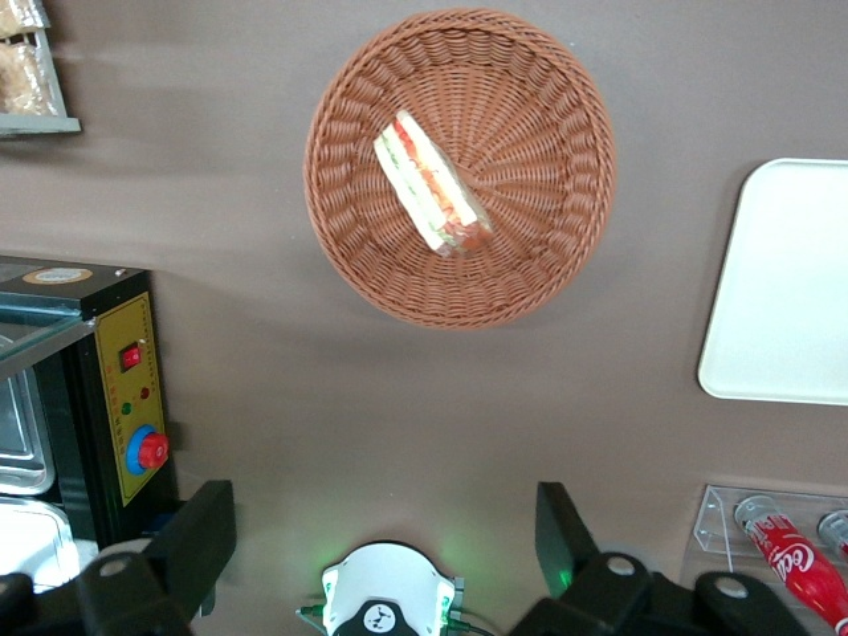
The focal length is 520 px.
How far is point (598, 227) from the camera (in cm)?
48.8
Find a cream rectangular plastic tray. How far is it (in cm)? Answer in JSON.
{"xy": [785, 284], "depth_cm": 54.9}
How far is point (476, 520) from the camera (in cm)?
69.0
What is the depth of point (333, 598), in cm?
67.0
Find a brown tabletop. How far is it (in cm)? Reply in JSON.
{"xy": [396, 396], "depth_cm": 63.2}
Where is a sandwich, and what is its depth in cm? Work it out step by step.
Pixel: (432, 199)
Edge pixels: (401, 202), (452, 167)
Apparent size = sqrt((452 - 401)^2 + (202 - 167)^2) = 62 px
Actual size: about 5.4 cm
Distance = focal length * actual size / apparent size = 520 * 5.4 / 62 = 45.3 cm
